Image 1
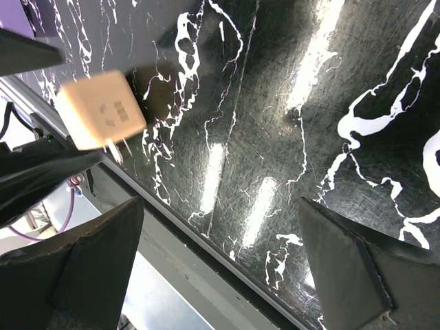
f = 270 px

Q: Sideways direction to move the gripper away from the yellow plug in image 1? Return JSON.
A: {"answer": "right"}
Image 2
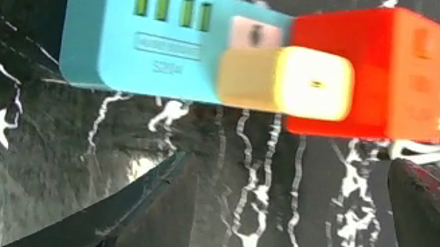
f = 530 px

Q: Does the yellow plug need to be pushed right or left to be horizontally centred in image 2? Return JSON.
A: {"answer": "left"}
